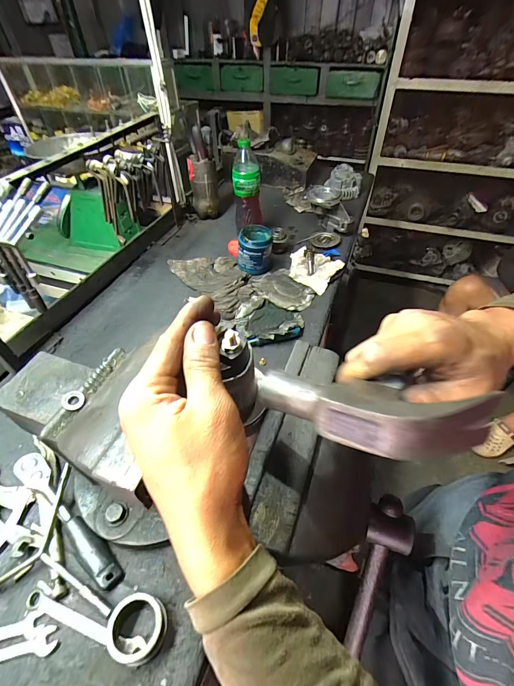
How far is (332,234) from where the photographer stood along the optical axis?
101.6 centimetres

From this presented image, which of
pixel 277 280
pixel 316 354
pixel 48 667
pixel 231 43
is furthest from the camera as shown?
pixel 231 43

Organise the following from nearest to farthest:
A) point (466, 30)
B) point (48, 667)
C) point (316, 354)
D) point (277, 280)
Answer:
1. point (316, 354)
2. point (48, 667)
3. point (277, 280)
4. point (466, 30)

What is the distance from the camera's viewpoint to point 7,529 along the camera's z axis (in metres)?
0.463

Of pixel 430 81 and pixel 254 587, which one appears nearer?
pixel 254 587

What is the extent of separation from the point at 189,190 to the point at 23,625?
112.4cm

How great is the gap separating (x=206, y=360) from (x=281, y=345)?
531mm

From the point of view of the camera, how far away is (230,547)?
6.87 inches

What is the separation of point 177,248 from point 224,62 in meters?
1.712

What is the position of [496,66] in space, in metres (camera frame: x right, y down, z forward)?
(1.034, -1.192, 1.375)

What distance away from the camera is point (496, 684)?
25.0cm

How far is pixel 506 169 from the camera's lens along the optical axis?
1594mm

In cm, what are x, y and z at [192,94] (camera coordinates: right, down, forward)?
(-40.3, -156.1, 200.0)

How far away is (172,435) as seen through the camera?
0.174 m

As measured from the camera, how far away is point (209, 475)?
0.571 feet

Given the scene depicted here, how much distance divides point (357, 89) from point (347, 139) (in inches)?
11.29

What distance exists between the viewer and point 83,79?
129.4 centimetres

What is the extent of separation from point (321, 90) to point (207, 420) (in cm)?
218.6

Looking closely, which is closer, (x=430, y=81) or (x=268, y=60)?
(x=430, y=81)

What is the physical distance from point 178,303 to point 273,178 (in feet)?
2.479

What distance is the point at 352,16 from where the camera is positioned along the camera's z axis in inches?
69.43

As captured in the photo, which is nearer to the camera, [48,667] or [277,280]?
[48,667]

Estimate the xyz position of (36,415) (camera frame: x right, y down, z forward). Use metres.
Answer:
(-0.300, 0.098, 0.433)
